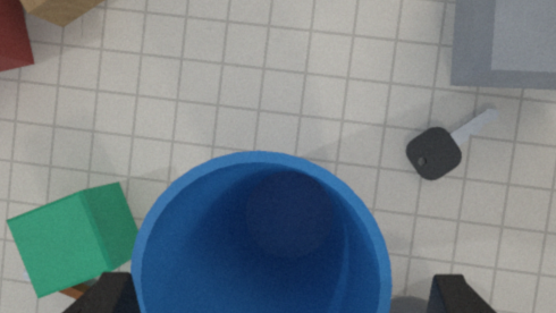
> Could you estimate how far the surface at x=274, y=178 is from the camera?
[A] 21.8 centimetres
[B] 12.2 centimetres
A
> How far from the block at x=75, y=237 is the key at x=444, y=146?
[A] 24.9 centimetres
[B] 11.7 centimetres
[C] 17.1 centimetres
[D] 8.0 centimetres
C
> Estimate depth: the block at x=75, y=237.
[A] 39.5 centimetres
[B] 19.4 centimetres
B
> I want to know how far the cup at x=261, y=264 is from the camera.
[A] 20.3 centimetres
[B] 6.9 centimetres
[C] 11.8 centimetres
A
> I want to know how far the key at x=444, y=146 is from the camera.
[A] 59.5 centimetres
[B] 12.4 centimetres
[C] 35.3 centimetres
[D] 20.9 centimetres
D
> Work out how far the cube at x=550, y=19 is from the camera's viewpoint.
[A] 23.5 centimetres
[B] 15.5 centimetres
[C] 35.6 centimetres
B
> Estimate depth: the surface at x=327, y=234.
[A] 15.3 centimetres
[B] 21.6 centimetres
B
